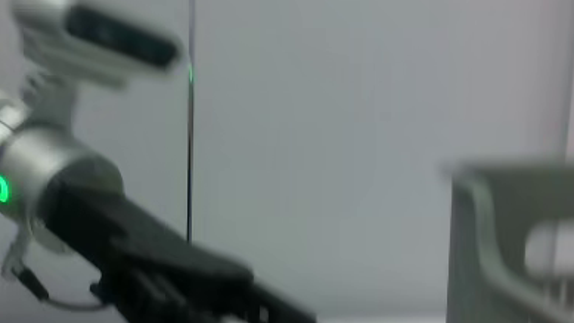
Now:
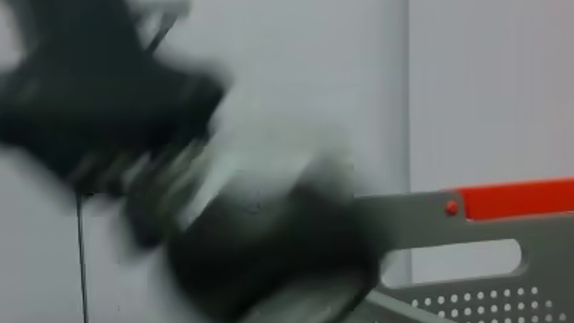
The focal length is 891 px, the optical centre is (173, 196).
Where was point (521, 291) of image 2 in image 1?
out of view
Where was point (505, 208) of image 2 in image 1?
out of view
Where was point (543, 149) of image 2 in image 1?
out of view
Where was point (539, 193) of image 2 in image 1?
out of view
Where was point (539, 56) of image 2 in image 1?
out of view
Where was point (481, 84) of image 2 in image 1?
out of view
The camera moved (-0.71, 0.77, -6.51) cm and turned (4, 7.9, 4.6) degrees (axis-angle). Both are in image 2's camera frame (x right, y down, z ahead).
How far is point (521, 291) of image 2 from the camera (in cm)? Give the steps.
Match in image 1: out of view, so can't triangulate
Depth: about 63.2 cm
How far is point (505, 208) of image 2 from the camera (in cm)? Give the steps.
Match in image 1: out of view, so can't triangulate
Depth: about 62.7 cm
